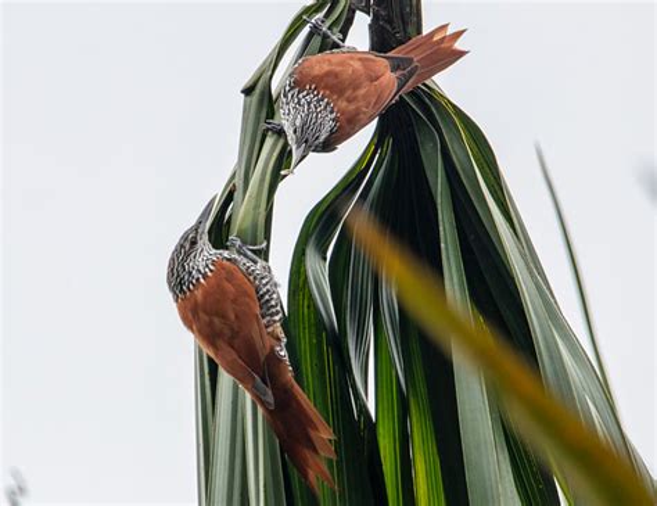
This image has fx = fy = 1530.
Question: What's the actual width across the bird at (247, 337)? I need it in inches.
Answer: 2.0 inches

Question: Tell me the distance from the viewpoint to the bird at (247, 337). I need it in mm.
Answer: 923 millimeters

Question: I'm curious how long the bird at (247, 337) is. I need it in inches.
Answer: 7.1 inches

